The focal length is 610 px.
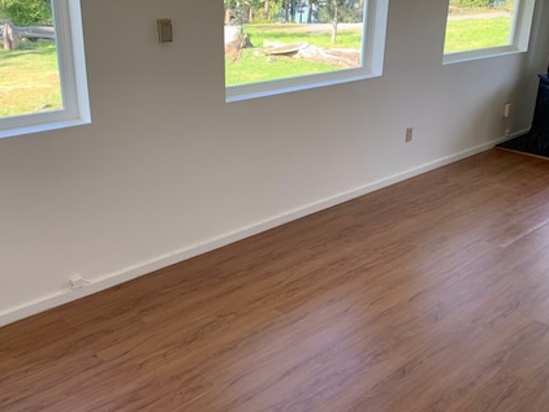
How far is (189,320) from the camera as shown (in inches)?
111

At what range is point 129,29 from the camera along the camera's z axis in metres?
2.79

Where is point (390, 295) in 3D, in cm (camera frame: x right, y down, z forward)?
(59, 45, 304)

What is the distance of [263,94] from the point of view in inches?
138

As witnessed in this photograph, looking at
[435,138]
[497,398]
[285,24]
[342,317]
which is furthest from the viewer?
[435,138]

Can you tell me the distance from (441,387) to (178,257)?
161 cm

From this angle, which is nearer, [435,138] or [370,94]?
[370,94]

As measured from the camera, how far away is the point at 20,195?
266 centimetres

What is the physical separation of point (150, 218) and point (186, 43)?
2.97ft

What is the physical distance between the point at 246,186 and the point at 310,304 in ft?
3.04

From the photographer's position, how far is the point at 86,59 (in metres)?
2.69

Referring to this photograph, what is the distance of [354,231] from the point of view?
379 centimetres

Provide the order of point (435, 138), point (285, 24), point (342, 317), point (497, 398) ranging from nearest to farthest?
1. point (497, 398)
2. point (342, 317)
3. point (285, 24)
4. point (435, 138)

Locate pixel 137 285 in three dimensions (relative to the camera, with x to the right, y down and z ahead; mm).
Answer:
(-700, 406, 3128)

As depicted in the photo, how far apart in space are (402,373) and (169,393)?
931 mm

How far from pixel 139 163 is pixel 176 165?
0.22 m

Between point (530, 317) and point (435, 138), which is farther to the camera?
point (435, 138)

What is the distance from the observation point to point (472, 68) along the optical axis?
4984mm

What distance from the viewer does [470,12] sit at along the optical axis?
4.89m

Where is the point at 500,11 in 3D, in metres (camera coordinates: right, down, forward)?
(1.95, -1.68, 5.22)

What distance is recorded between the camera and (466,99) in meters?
5.07

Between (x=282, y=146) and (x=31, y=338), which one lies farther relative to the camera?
(x=282, y=146)

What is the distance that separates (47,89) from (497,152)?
4.08 metres
